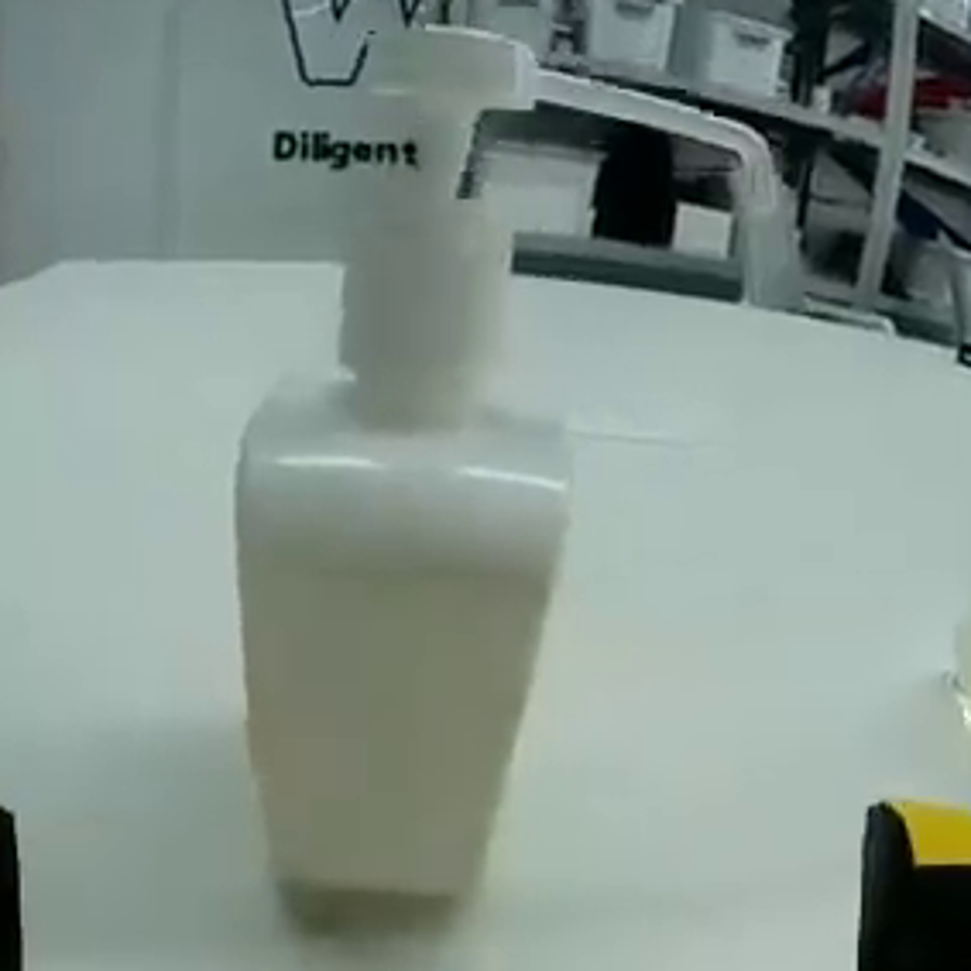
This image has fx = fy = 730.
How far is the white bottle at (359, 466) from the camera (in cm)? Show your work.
Actual size ≈ 5.7 cm
Opposite edges: (238, 466), (567, 466)
Size in the image = 567 − 238 = 329 px
Distance = focal length × actual size ÷ size in the image = 730 × 5.7 ÷ 329 = 12.6 cm
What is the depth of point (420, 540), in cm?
12.3
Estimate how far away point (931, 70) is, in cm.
226.8
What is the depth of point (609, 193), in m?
2.403
